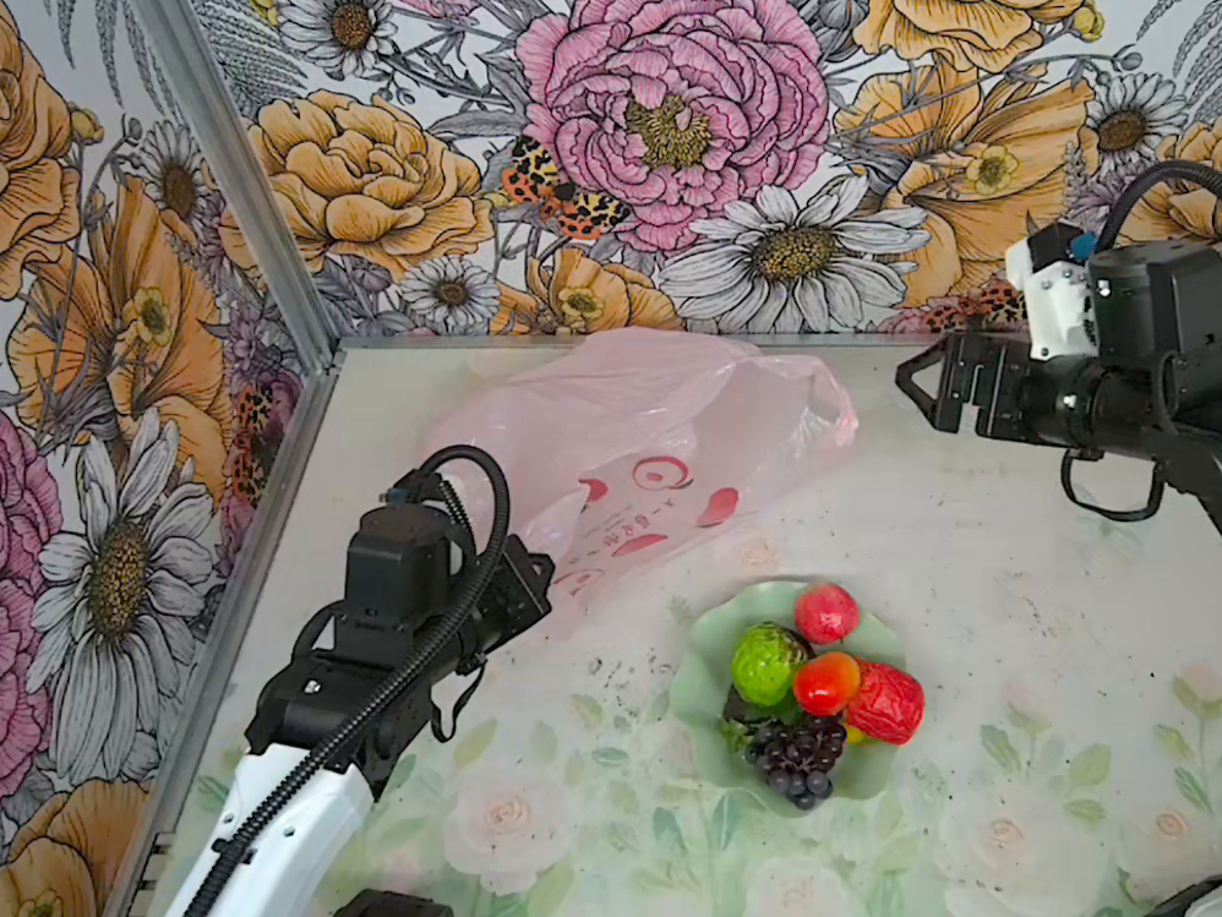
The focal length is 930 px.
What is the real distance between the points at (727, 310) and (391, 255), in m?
0.440
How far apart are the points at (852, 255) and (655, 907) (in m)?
0.776
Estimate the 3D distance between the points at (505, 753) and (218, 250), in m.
0.647
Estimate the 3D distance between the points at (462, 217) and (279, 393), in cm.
33.2
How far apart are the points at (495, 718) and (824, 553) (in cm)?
39.3
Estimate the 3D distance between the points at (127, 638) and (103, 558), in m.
0.085
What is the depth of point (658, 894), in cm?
80.8
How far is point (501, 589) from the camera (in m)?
0.688
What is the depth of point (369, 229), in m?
1.155
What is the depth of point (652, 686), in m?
0.933
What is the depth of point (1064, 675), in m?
0.940
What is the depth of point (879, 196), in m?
1.122
